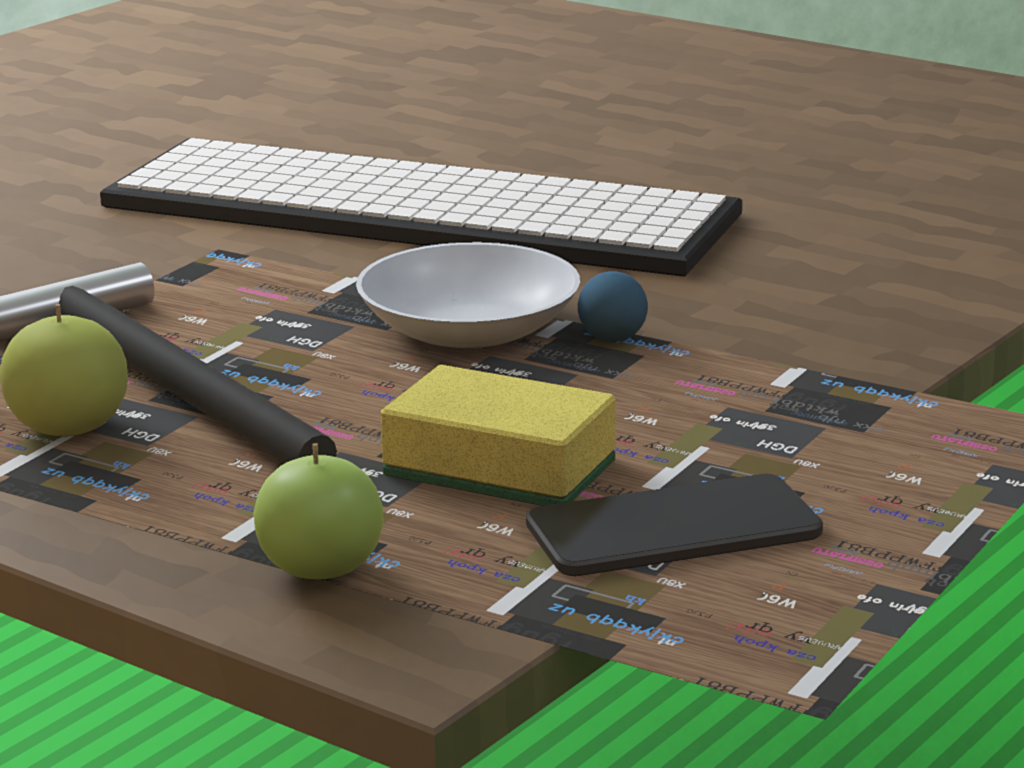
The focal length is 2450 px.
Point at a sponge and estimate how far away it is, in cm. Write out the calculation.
Position in the image: (499, 435)
Endpoints: (381, 416), (615, 456)
Size in the image = √((615 − 381)² + (456 − 416)²) = 237 px
Physical size ≈ 12.9 cm
Depth = focal length × physical size ÷ size in the image = 2450 × 12.9 ÷ 237 = 133.4 cm
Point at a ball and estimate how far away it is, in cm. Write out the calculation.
Position in the image: (612, 306)
Endpoints: (613, 271), (613, 341)
Size in the image = 341 − 271 = 70 px
Physical size ≈ 4.2 cm
Depth = focal length × physical size ÷ size in the image = 2450 × 4.2 ÷ 70 = 147.0 cm
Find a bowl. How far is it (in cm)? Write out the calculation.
Position in the image: (468, 292)
Endpoints: (361, 295), (572, 295)
Size in the image = 572 − 361 = 211 px
Physical size ≈ 13.1 cm
Depth = focal length × physical size ÷ size in the image = 2450 × 13.1 ÷ 211 = 152.1 cm
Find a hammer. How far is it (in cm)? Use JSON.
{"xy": [165, 358], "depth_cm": 142.0}
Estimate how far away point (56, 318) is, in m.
1.366
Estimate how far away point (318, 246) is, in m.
1.662
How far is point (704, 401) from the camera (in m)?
1.410
